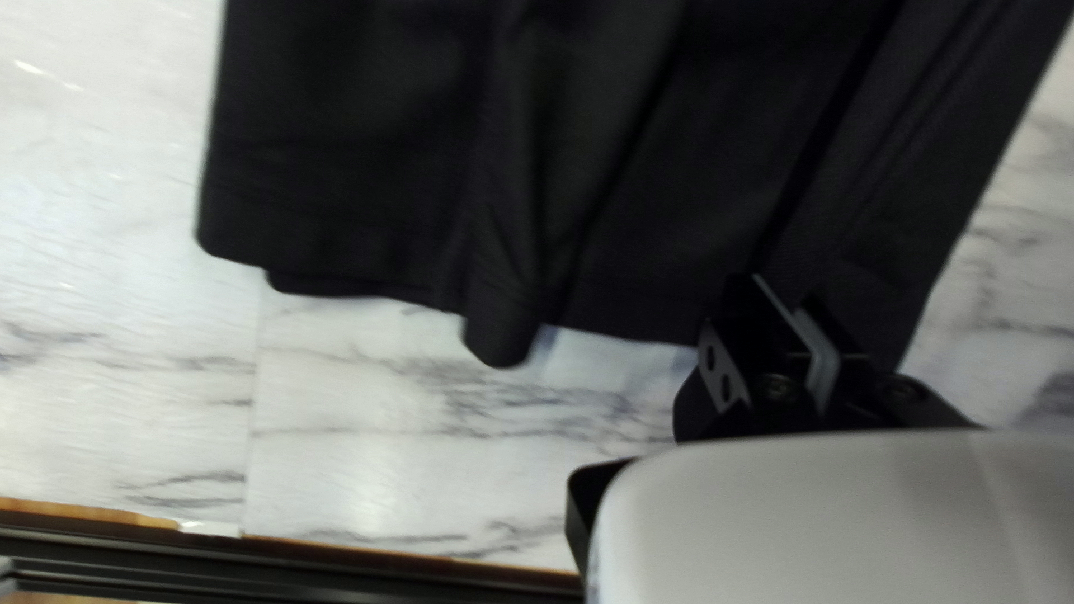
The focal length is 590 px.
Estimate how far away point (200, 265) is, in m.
0.184
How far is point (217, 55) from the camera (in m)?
0.156
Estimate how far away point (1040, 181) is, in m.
0.198
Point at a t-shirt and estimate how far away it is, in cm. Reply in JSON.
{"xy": [392, 146], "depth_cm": 16.0}
